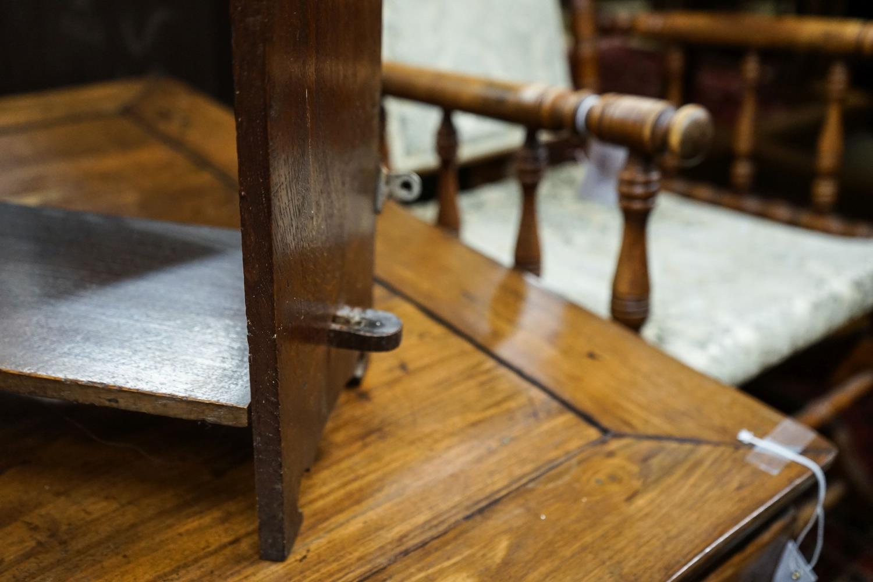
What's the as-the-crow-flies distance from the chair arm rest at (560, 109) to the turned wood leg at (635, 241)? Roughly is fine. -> Roughly 14 cm in a straight line.
